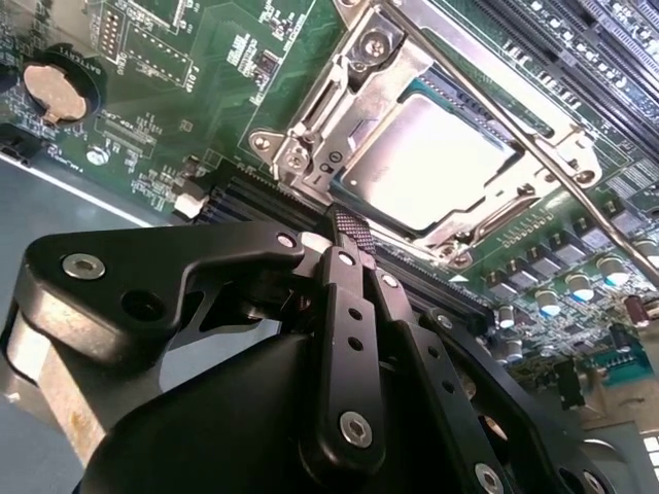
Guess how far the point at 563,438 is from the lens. It's roughly 9 centimetres from the lens.
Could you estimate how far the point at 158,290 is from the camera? About 7 centimetres from the camera.
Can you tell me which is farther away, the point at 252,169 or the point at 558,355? The point at 558,355 is further.
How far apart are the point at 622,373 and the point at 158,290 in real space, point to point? About 22 centimetres, straight-line.
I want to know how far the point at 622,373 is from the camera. I'd say 20 centimetres.
